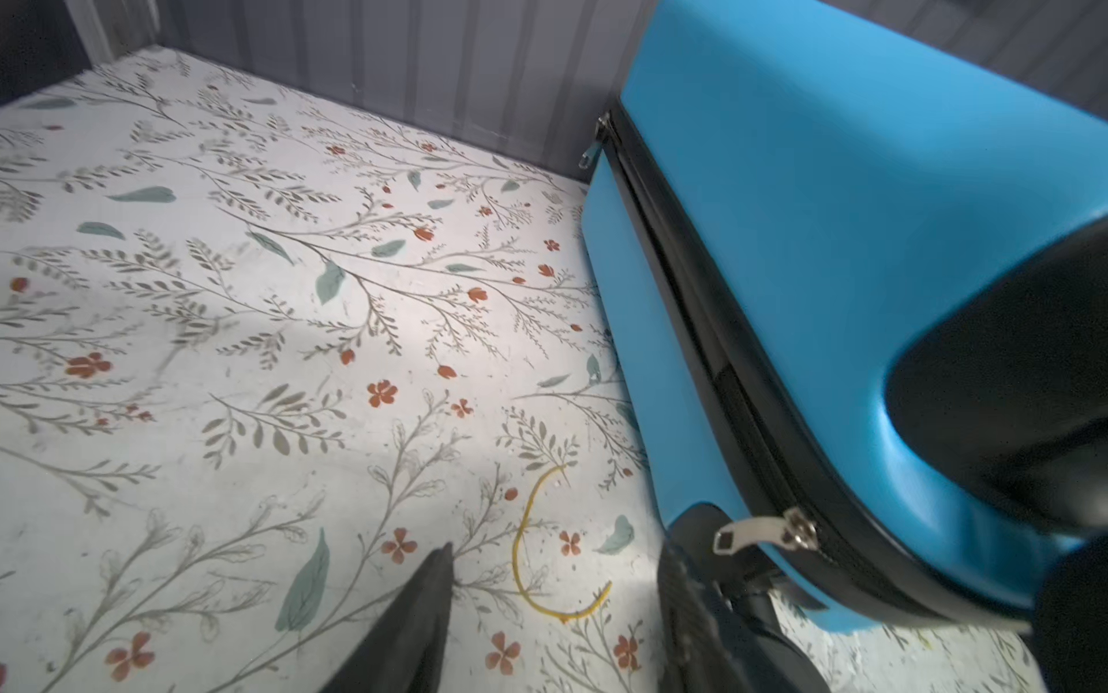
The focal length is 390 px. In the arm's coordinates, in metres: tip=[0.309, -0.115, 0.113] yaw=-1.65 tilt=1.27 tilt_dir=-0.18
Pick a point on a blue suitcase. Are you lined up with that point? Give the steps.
Blue suitcase: at (848, 205)
Where the gripper would land if lowered straight down: (476, 653)
Gap right in the picture ≈ 0.078 m
Gap up in the picture ≈ 0.087 m
Picture right, in the arm's axes = (cos(yaw), sin(yaw)) = (cos(-1.65), sin(-1.65)) = (-0.079, -0.997)
Picture up, in the arm's axes = (-sin(yaw), cos(yaw)) = (0.997, -0.079)
Move = gap right × picture right + gap up × picture up = 0.078 × (-0.079, -0.997) + 0.087 × (0.997, -0.079) = (0.081, -0.085) m
Target = tip + move = (0.309, -0.115) + (0.081, -0.085) = (0.390, -0.200) m
Distance to move = √(0.081² + (-0.085)²) = 0.117 m
Lined up (within 0.02 m)? 0.117 ≥ 0.02, so no
